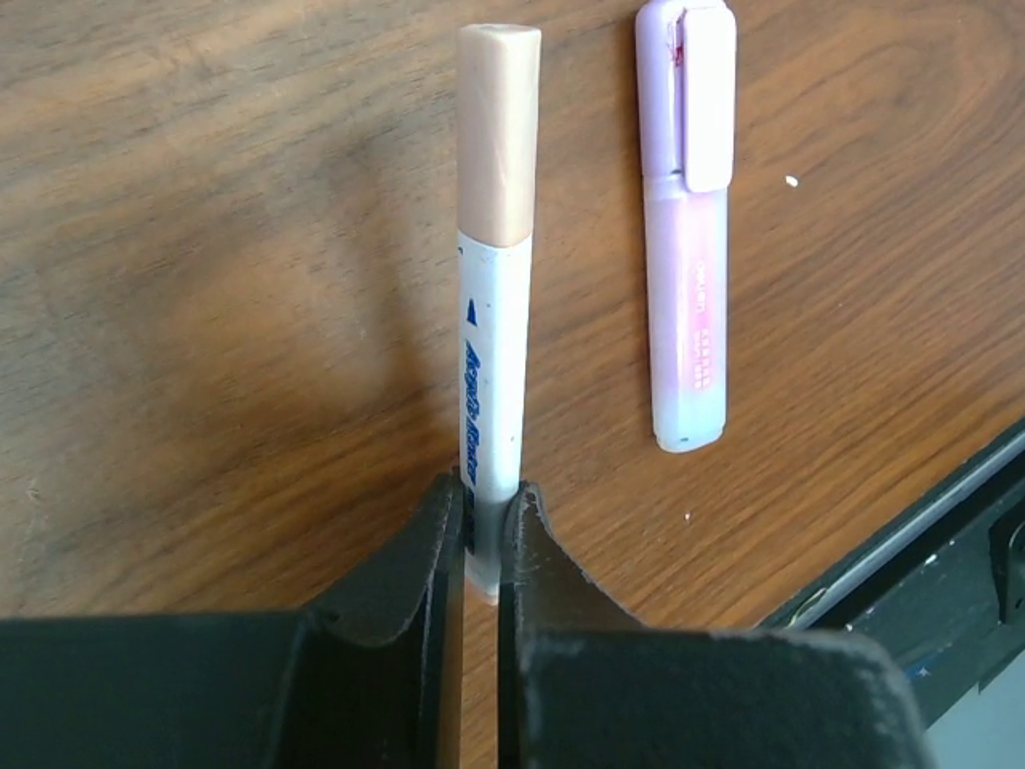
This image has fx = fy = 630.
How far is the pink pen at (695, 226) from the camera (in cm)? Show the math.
Actual span ≈ 2.2 cm
Edges: (646, 226), (727, 226)
Span in the image = 727 - 646 = 81 px
Distance = focal length · actual span / span in the image = 630 · 2.2 / 81 = 17.1 cm
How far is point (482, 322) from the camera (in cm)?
10.5
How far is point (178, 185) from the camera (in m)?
0.12
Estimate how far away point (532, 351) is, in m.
0.16
